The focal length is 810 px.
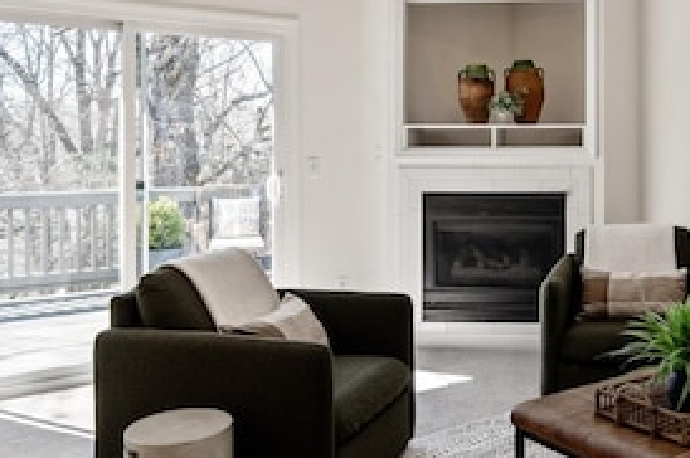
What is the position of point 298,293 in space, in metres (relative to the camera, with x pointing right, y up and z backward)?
(-0.18, -0.27, -3.59)

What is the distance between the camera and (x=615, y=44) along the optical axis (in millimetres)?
4633

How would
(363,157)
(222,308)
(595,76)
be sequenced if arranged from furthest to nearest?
(363,157) > (595,76) > (222,308)

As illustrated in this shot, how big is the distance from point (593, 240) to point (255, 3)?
253 cm

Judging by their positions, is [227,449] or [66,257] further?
[66,257]

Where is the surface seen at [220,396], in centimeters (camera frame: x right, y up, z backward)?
(-38, -53, -280)

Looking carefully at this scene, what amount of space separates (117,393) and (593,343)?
188cm

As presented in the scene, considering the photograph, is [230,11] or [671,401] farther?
[230,11]

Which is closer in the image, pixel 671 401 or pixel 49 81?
pixel 671 401

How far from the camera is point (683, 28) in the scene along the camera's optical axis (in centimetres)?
439

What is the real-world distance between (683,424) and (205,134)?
3.57m

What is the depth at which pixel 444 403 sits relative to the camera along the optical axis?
398cm

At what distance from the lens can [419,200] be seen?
503 centimetres

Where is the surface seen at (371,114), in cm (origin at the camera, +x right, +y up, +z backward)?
(19, 76, -538)

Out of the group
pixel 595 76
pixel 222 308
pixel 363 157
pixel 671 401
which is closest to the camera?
pixel 671 401

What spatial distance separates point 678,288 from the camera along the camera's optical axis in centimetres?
367

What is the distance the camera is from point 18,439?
393 centimetres

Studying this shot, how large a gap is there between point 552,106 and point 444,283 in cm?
143

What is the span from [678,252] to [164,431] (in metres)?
2.58

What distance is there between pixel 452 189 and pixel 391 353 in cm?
183

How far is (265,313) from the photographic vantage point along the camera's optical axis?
10.4 feet

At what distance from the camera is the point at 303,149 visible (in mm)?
5263

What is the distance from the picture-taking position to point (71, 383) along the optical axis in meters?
4.73
